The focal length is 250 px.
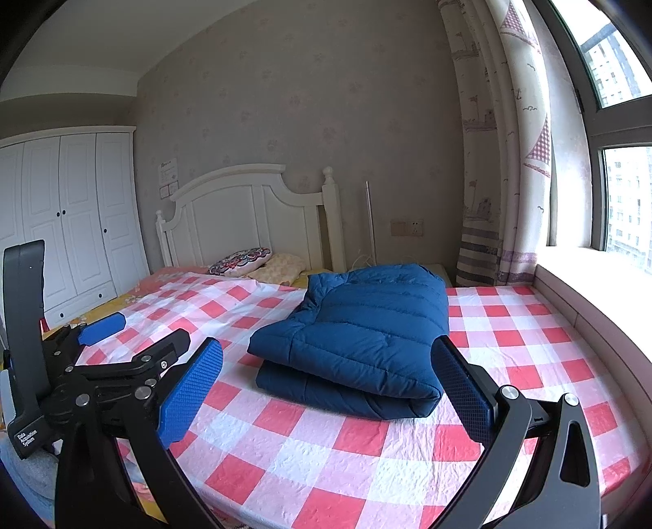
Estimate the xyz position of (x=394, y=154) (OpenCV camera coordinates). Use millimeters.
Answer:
(344, -588, 1159)

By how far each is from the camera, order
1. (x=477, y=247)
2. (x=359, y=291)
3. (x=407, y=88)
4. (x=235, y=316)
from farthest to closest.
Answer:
(x=407, y=88)
(x=477, y=247)
(x=235, y=316)
(x=359, y=291)

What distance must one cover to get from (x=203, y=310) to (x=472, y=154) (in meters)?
1.102

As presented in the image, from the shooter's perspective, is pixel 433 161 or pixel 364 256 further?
pixel 364 256

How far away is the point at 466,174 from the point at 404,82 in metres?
0.627

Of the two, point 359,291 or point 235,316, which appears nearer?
point 359,291

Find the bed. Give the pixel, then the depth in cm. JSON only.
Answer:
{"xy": [367, 464], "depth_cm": 21.1}

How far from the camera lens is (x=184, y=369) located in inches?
3.22

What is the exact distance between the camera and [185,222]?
167.2 cm

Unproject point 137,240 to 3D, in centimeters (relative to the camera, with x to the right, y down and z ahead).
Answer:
(-185.8, -28.7, 196.0)

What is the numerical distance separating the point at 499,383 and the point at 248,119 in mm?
1720

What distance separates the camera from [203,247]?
1668mm

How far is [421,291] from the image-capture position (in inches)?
15.13

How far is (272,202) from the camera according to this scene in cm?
140.5

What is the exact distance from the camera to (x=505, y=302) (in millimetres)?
483

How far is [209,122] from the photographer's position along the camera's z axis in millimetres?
1435

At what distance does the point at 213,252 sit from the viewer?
5.381 ft

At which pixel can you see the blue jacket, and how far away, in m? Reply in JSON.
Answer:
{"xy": [359, 338], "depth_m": 0.287}

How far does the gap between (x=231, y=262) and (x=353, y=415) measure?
3.655 ft
